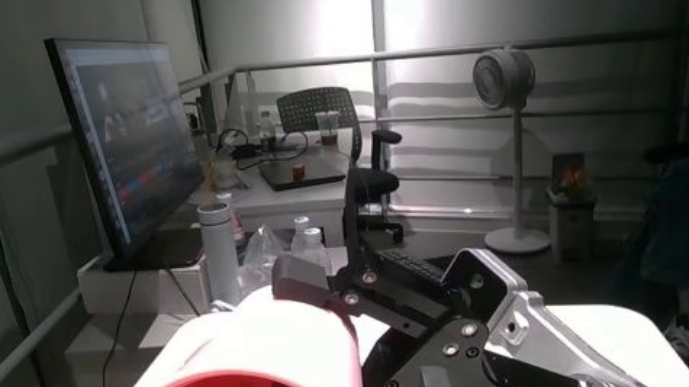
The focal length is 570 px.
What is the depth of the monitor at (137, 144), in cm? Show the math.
Physical span ≈ 36.0 cm
Edge pixels: (104, 42), (162, 220)
Span in pixels = √((162 - 104)² + (220 - 42)²) = 187 px
Distance from the camera = focal length · physical span / span in pixels = 570 · 36.0 / 187 = 109.7 cm
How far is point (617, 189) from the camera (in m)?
3.162
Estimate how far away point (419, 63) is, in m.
3.203
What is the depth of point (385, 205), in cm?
350.6
